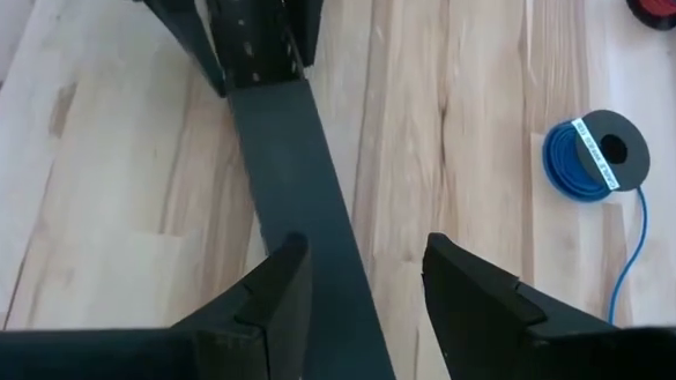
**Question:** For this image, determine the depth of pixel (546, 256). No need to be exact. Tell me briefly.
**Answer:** The distance between the lens and pixel (546, 256) is 30 centimetres.

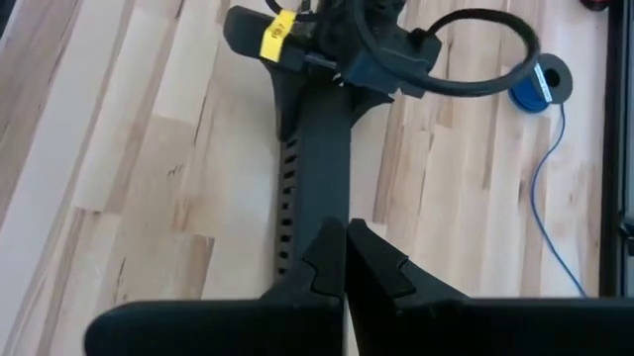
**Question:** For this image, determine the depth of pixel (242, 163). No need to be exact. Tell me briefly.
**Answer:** The distance between the lens and pixel (242, 163) is 33 centimetres.

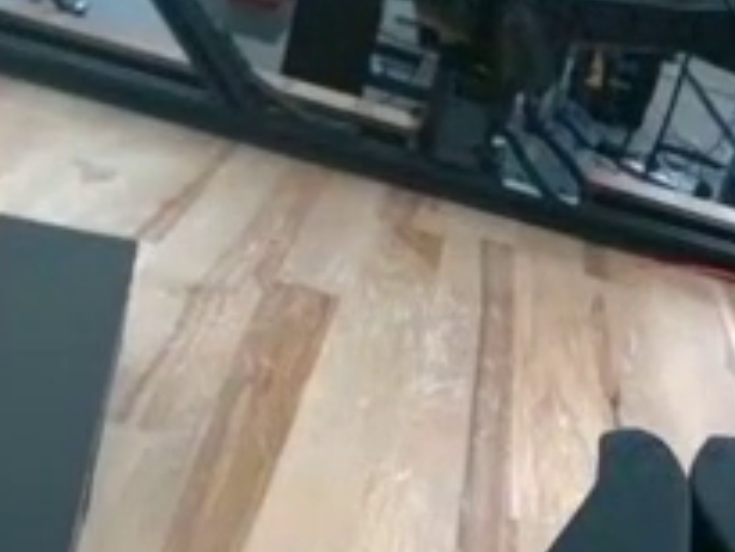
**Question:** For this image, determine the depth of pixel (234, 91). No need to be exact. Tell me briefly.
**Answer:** The distance between the lens and pixel (234, 91) is 76 centimetres.

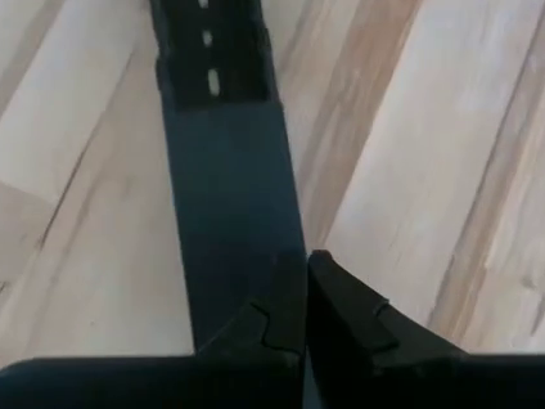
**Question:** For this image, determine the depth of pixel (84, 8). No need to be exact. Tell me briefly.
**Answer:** The distance between the lens and pixel (84, 8) is 22 centimetres.

